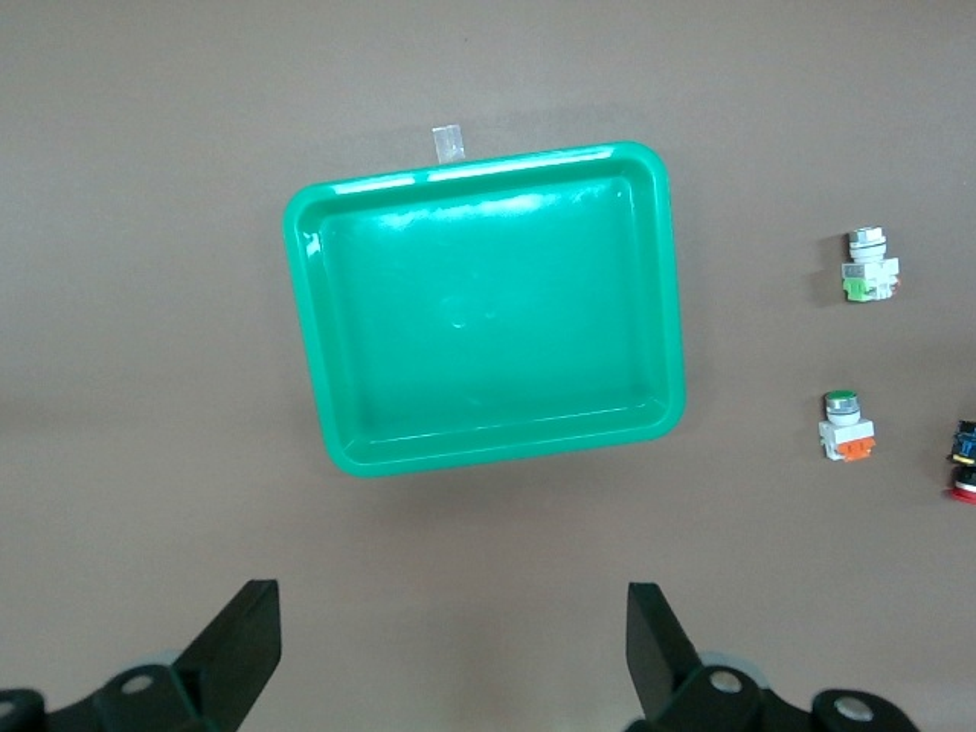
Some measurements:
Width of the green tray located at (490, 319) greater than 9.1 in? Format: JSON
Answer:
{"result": true}
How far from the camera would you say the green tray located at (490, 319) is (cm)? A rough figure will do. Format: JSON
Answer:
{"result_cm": 55}
